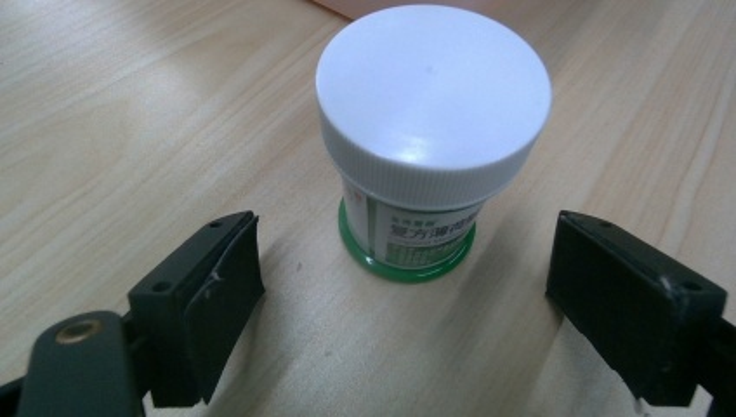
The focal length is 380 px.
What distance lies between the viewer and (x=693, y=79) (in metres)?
0.14

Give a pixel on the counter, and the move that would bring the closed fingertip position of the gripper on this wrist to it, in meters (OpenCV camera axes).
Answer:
(131, 131), offset (-0.091, -0.033, 0.015)

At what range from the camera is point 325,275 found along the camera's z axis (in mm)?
103

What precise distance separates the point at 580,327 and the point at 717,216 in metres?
0.07

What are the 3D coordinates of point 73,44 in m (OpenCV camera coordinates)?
(-0.117, -0.065, 0.149)

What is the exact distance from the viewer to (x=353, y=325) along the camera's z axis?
3.80 inches

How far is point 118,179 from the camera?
118 millimetres

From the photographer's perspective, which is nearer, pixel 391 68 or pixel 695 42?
pixel 391 68

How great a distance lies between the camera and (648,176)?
0.12m

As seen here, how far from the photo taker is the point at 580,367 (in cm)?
9.2

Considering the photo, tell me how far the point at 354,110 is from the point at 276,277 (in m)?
0.06

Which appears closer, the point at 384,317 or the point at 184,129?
the point at 384,317

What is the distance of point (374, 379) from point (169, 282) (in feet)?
0.17

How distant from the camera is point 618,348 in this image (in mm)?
68

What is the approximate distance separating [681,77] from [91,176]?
0.697 ft

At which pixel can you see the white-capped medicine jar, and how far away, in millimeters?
(426, 138), 58 millimeters

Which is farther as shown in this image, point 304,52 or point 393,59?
point 304,52

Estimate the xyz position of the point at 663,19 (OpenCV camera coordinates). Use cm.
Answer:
(12.7, -8.0, 15.9)

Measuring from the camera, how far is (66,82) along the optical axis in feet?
0.45
